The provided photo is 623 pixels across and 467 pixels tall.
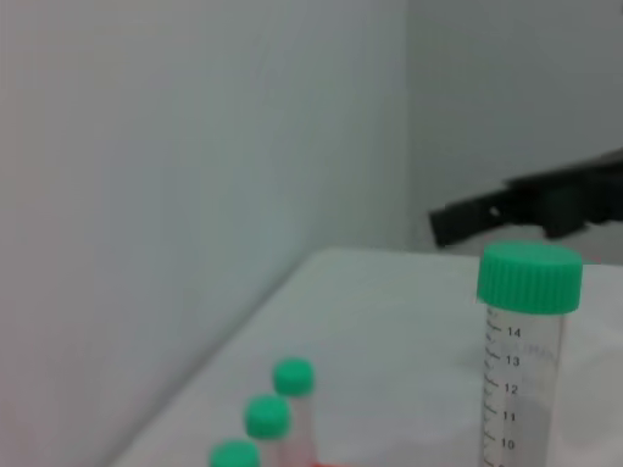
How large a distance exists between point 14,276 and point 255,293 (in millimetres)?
290

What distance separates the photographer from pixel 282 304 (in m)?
0.69

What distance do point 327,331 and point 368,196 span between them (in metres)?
0.31

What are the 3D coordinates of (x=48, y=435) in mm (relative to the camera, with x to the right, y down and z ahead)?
(-155, 119, 444)

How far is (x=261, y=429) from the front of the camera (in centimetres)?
31.7

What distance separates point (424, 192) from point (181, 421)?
623 mm

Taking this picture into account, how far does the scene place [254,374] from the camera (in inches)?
22.64

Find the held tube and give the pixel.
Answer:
(522,409)

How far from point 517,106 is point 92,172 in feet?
2.17

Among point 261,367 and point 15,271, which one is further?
point 261,367

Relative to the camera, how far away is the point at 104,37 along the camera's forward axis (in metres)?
0.45

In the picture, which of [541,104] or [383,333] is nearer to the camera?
[383,333]

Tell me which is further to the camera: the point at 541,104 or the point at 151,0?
the point at 541,104

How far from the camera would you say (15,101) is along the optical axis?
1.288ft

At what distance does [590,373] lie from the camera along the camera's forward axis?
1.868 feet

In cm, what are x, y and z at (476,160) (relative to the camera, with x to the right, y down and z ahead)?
(22.5, -10.0, 101.2)

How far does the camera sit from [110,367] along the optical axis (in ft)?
1.61

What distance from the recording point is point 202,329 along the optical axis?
0.59 meters
